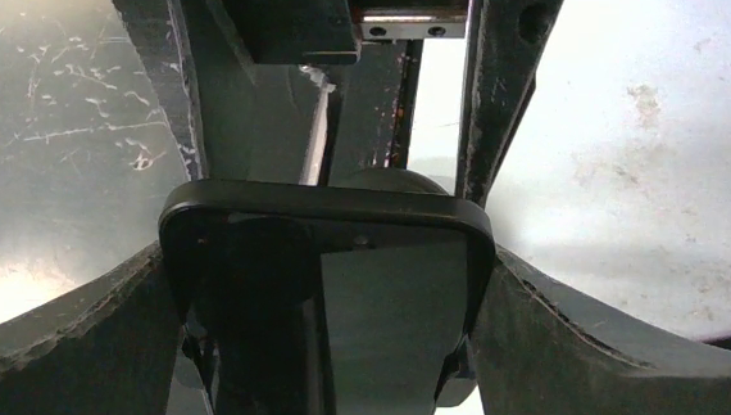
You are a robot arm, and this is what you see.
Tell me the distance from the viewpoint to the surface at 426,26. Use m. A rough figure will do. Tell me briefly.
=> The depth at the surface at 426,26 is 0.18 meters.
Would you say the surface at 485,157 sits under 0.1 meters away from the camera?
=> nope
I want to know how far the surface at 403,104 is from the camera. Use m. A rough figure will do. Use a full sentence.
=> In camera coordinates, the surface at 403,104 has a depth of 0.42 meters.
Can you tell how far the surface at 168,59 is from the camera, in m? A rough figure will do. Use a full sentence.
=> Measured from the camera, the surface at 168,59 is 0.14 meters away.
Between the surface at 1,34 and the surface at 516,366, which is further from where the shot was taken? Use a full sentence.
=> Measured from the camera, the farther of the surface at 516,366 and the surface at 1,34 is the surface at 1,34.
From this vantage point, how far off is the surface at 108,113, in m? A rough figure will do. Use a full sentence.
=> The surface at 108,113 lies at roughly 0.43 meters from the camera.
